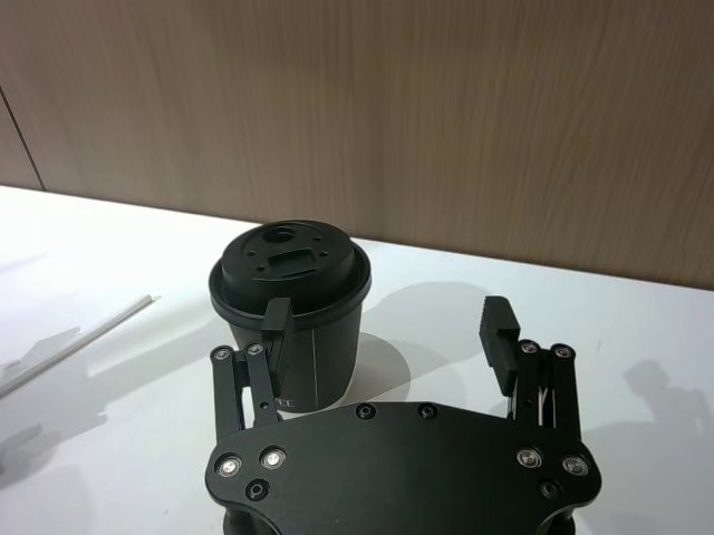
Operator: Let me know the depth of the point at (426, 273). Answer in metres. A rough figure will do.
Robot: 0.40 m
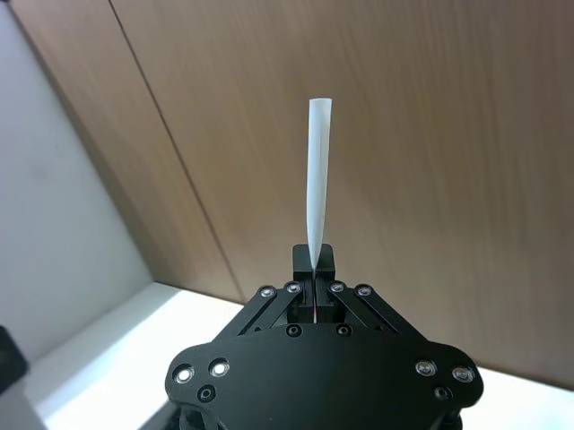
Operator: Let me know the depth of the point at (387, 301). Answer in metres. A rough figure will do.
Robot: 0.40 m
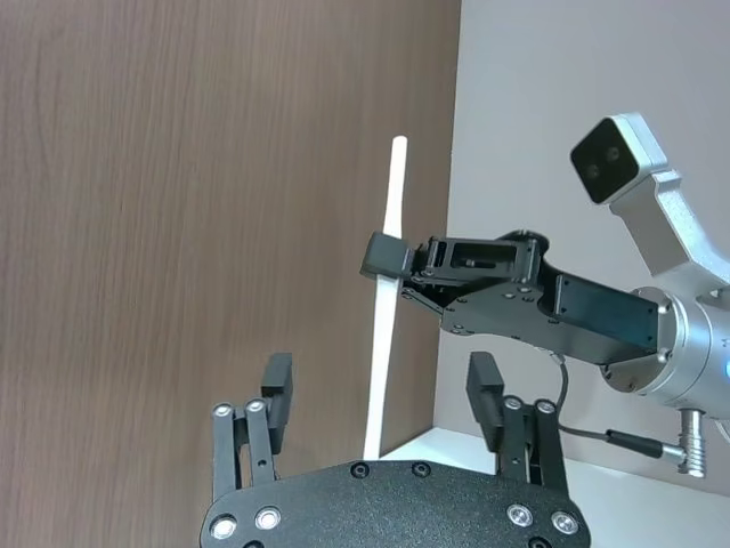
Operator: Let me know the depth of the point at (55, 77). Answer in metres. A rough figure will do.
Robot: 0.27 m
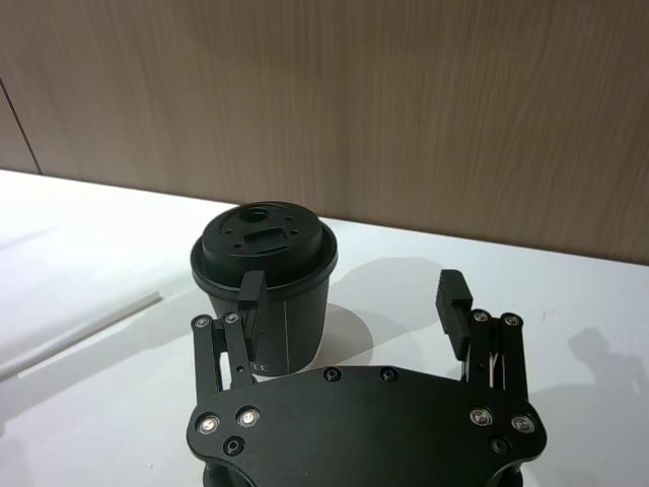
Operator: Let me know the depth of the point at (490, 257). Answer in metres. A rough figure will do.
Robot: 0.39 m
